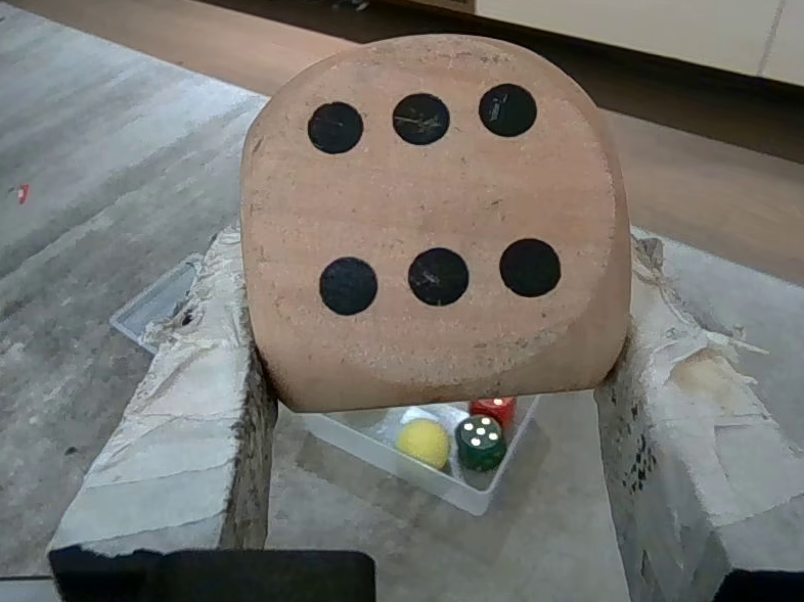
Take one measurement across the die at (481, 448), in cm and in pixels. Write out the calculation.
True span: about 6.3 cm
Edges: (476, 416), (485, 471)
Span in pixels = sqrt((485 - 476)^2 + (471 - 416)^2) = 56 px
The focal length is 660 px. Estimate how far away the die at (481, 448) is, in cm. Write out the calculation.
Distance from the camera = focal length * true span / span in pixels = 660 * 6.3 / 56 = 74.2 cm
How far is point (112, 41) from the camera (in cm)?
179.9
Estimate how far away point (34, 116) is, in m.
1.538
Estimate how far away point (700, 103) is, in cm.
129.7
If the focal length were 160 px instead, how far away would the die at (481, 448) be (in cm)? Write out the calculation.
Distance from the camera = focal length * true span / span in pixels = 160 * 6.3 / 56 = 18.0 cm
